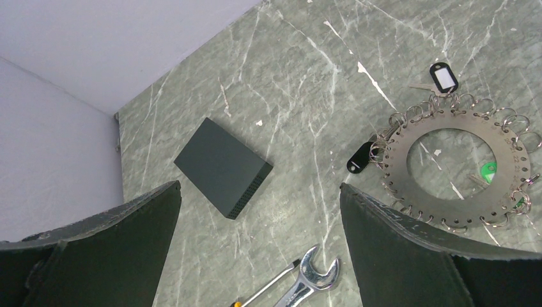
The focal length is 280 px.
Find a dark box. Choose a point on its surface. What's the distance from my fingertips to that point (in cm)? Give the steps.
Where the fingertips would meet: pixel (258, 187), depth ≈ 14.9 cm
Dark box: pixel (220, 166), depth ≈ 43.5 cm
Ahead = object depth - fingertip depth = 43.5 - 14.9 = 28.6 cm
Right of the fingertips ≈ -7.2 cm
Down from the fingertips ≈ 0.0 cm
Distance = √(ahead² + right² + down²) = √(28.6² + (-7.2)² + 0.0²) = 29.5 cm
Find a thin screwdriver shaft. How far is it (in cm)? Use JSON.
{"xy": [277, 277], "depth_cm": 35.4}
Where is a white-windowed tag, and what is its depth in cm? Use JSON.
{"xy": [443, 75], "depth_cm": 34.8}
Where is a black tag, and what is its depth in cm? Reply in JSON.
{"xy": [359, 157], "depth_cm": 35.9}
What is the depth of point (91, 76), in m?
0.595
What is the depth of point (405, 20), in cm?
40.2
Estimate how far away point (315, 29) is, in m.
0.475
